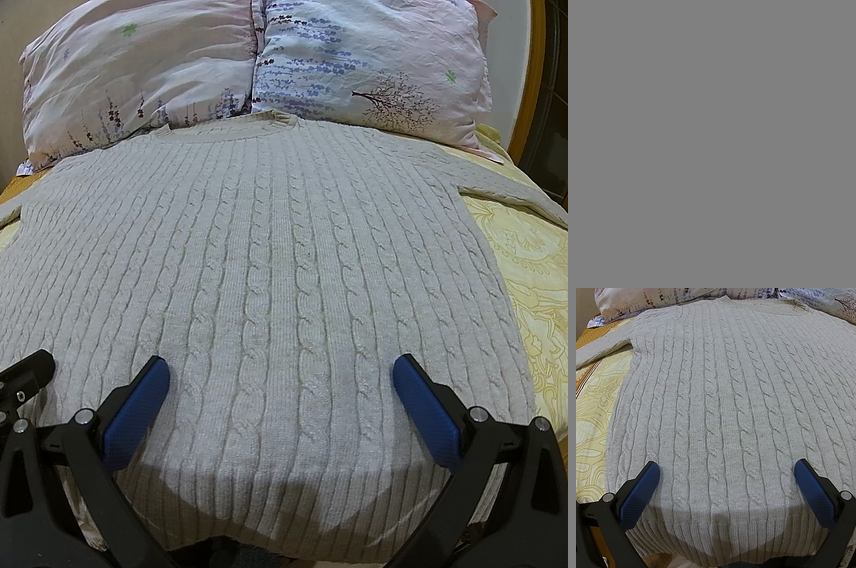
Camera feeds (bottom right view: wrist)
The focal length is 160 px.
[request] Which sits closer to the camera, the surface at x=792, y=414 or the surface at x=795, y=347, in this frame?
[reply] surface at x=792, y=414
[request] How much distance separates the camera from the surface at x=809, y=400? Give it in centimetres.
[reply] 13.3
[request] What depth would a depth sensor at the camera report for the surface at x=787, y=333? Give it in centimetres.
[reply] 19.9
